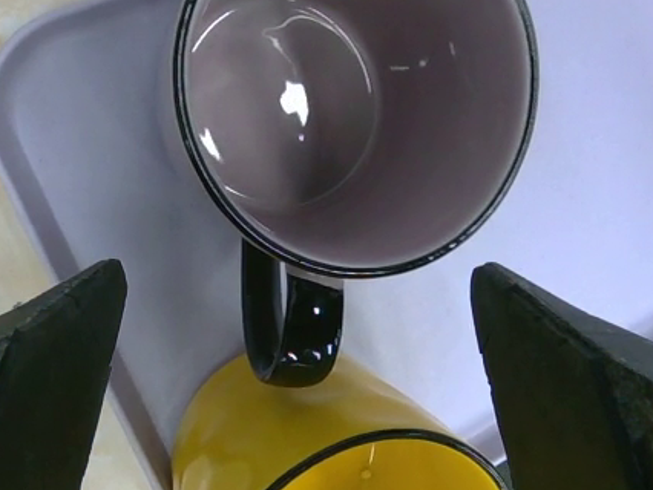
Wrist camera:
distance from camera to the surface at [86, 111] (cm)? Digits only. 19.0
For the surface at [216, 130] and the surface at [111, 329], how much farther from the camera is the first (cm)? Digits only. 6.4
Camera-to-surface at [578, 207] range (cm)? Digits only. 26.6
Camera distance of the surface at [195, 386] (cm)? Digits only. 21.8
So how far away from us is the surface at [350, 192] in this picture (cm)? Digits only. 21.1
How far into the scene is the surface at [52, 135], counting from the camera (cm)? Digits only. 18.8
Could you tell me how far apart the surface at [350, 192] and the surface at [52, 135] really are (cm)? Digits only. 10.1
